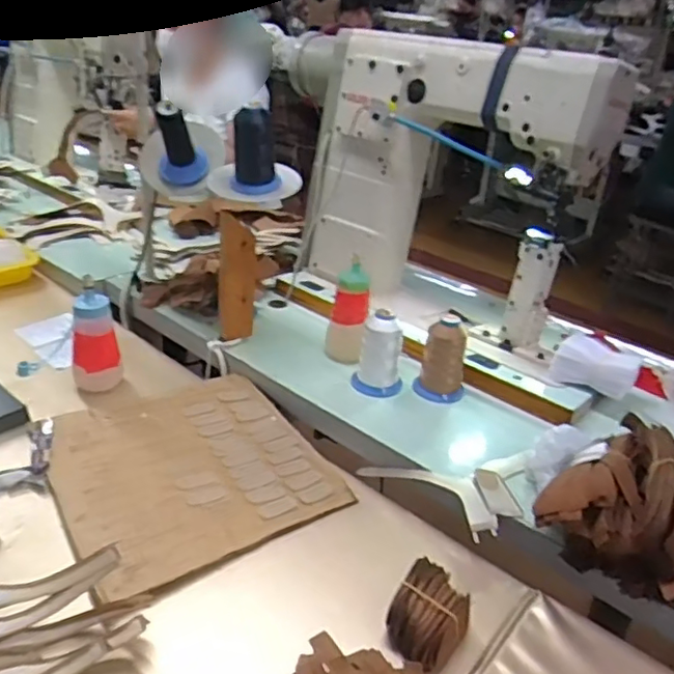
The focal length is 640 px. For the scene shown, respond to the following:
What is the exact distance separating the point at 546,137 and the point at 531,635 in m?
0.612

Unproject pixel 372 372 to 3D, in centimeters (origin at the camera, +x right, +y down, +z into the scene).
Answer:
(4.9, 4.9, 86.5)

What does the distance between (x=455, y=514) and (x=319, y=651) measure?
20.3 cm

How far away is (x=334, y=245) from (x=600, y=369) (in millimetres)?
477

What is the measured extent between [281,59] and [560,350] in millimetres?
687

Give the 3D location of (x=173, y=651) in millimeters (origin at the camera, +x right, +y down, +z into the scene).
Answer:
(-139, 267, 541)

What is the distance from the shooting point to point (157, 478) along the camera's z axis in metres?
0.707

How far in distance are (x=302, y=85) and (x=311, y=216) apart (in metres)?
0.220

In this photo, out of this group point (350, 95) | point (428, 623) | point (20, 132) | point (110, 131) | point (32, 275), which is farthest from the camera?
point (20, 132)

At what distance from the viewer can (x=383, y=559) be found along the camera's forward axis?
64.4 centimetres

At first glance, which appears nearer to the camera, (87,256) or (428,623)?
(428,623)

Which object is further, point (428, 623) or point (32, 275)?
point (32, 275)

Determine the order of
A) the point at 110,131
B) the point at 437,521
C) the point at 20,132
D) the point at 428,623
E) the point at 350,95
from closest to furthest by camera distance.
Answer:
the point at 428,623 → the point at 437,521 → the point at 350,95 → the point at 110,131 → the point at 20,132

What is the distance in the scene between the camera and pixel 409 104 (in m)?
0.963

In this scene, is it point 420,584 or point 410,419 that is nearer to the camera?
point 420,584

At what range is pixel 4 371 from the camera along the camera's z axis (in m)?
0.843

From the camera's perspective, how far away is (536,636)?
56.5 centimetres

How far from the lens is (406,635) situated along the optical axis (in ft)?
1.769

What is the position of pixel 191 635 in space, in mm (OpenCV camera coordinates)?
(-127, 260, 556)

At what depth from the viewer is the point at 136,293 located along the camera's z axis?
1.037 metres

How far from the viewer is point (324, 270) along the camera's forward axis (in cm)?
111.8

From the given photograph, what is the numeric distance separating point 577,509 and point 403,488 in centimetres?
19.5

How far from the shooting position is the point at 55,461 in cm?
70.4
